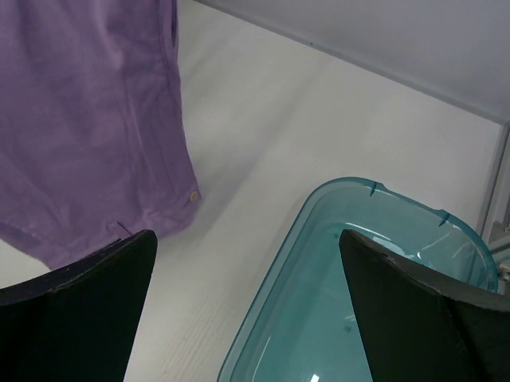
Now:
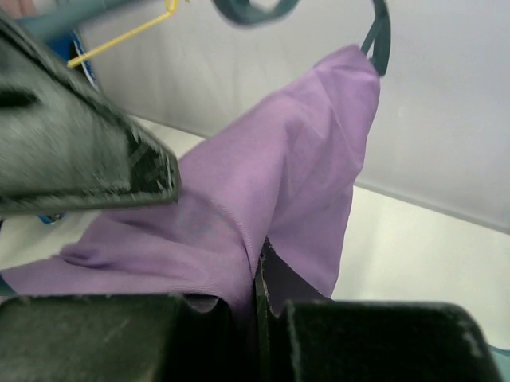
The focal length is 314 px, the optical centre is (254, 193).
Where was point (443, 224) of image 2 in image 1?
[433, 109]
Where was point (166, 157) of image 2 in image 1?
moved
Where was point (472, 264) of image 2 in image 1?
[447, 148]
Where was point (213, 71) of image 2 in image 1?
out of view
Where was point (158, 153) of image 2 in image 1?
moved
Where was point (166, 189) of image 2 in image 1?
moved
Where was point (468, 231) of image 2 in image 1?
[455, 118]
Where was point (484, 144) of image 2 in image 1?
[495, 20]
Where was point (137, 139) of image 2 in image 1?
moved
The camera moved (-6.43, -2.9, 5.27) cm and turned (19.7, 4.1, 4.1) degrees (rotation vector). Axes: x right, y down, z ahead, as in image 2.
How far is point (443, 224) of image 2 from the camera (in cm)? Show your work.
Same point in image 1: (433, 109)
Lens distortion: small
With the camera's turn undone = (433, 109) rotated by (-19.7, -4.1, -4.1) degrees = (396, 209)
Shift in x = 396 - 443 = -47 px
Pixels from centre = 396 - 254 = 142 px
Depth = (focal length × move right - pixels from centre × move ahead) / shift = (314 × (-6.43) - 142 × 5.27) / (-47) = (-2019.02 - 748.34) / (-47) = -2767.36 / (-47) = 58.9 cm
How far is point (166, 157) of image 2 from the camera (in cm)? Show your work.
Same point in image 1: it moved, so can't triangulate
Depth by eye ≈ 7.7 cm
